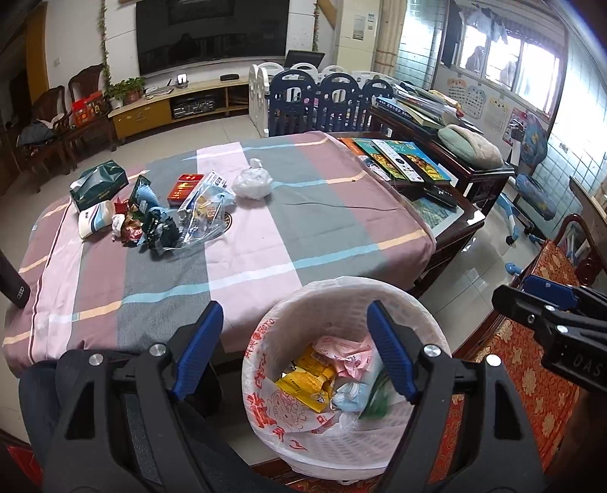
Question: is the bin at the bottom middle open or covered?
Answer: it's open at the top, with some rubbish visible inside.

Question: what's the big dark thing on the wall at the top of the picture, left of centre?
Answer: it's a large flat-screen tv.

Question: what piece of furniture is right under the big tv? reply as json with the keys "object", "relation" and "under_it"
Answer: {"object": "tv", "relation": "above", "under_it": "low wooden cabinet"}

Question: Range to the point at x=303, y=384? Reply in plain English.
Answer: Depth: 0.327 m.

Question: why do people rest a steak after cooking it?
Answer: so it keeps more of its juices

